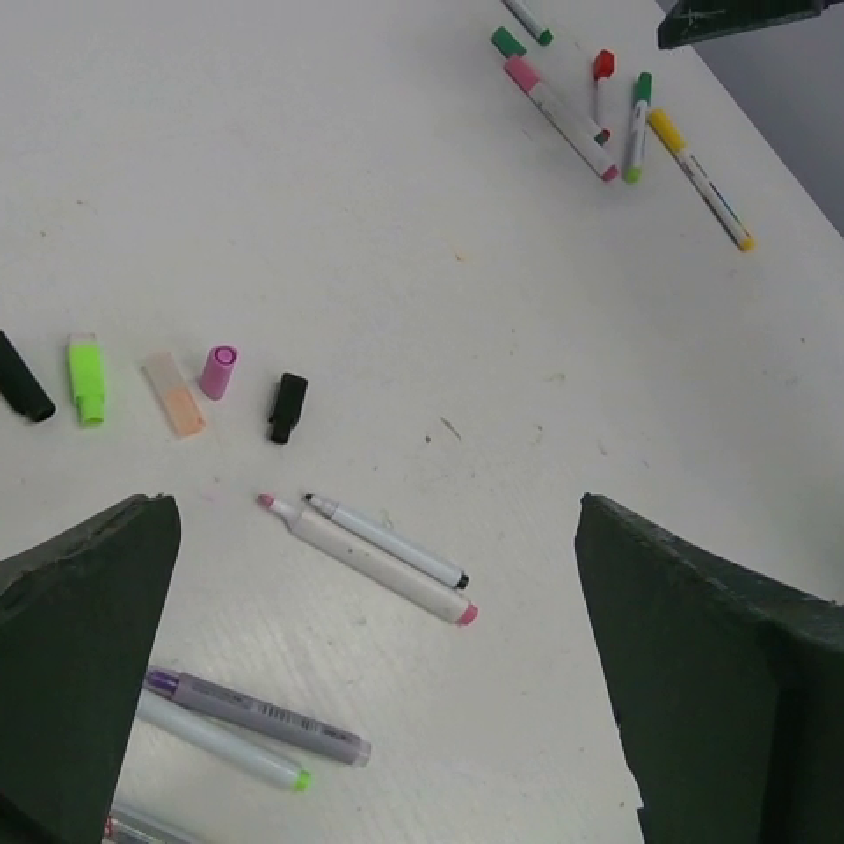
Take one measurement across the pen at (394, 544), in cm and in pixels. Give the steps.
True span ≈ 8.6 cm
Opposite edges: (305, 496), (467, 584)
Span in the image = √((467 − 305)² + (584 − 496)²) = 184 px
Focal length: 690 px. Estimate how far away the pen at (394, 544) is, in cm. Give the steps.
Distance = focal length × true span / span in the image = 690 × 8.6 / 184 = 32.2 cm
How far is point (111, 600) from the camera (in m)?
0.116
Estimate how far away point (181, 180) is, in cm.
36.7
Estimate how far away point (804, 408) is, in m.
0.483
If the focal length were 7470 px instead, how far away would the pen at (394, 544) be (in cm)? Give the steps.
Distance = focal length × true span / span in the image = 7470 × 8.6 / 184 = 349.1 cm
